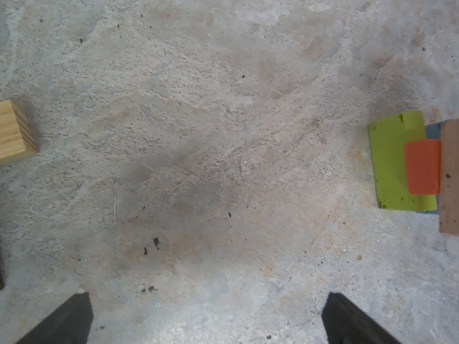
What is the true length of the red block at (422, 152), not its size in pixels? That's around 30 mm.
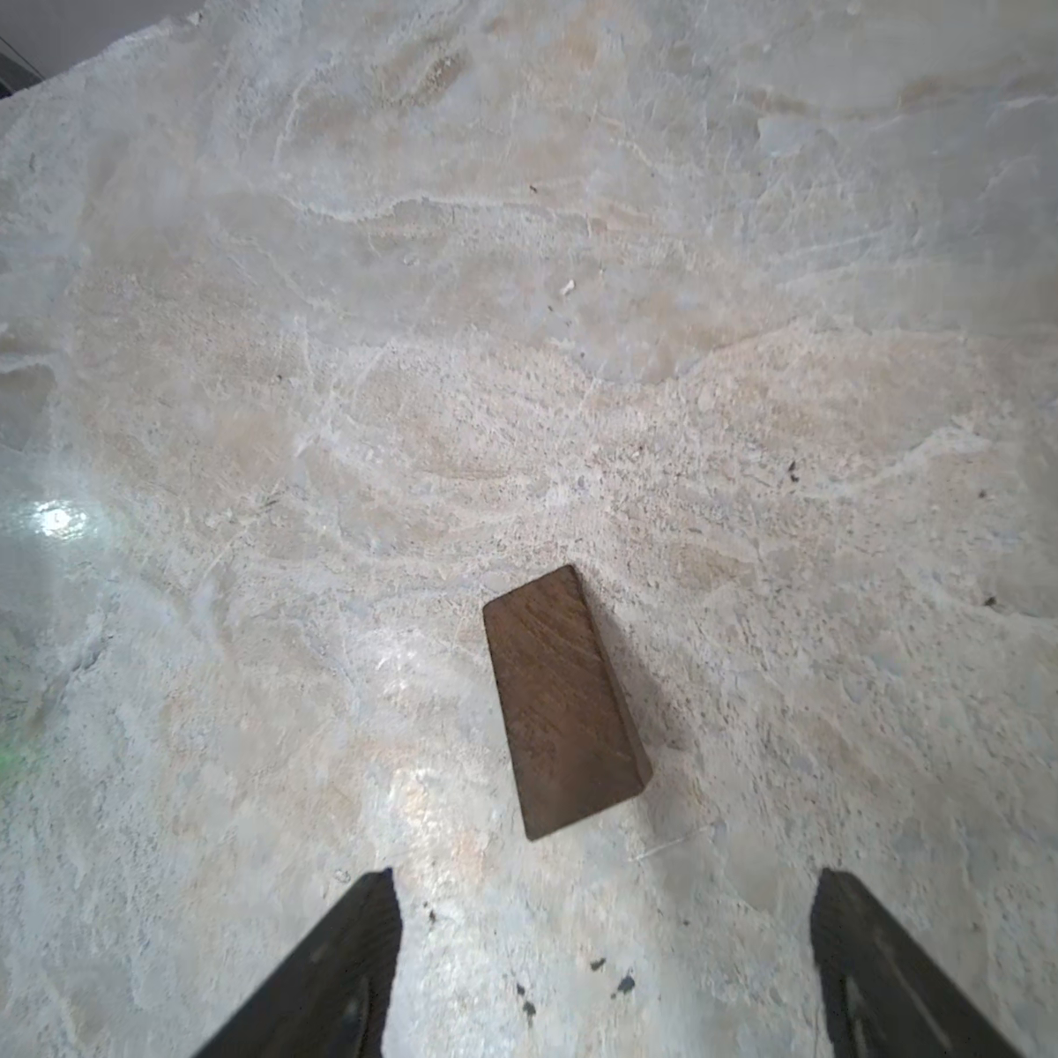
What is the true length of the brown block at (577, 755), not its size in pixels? That's around 60 mm.
